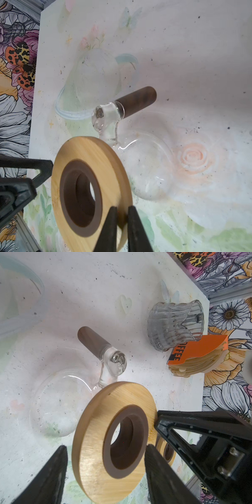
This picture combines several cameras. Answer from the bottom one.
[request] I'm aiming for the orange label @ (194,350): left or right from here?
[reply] Right.
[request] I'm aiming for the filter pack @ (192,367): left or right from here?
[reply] Right.
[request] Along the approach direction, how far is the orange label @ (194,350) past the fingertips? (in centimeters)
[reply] About 30.1 centimeters.
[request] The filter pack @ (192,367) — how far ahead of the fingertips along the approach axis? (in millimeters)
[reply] About 300 millimeters.
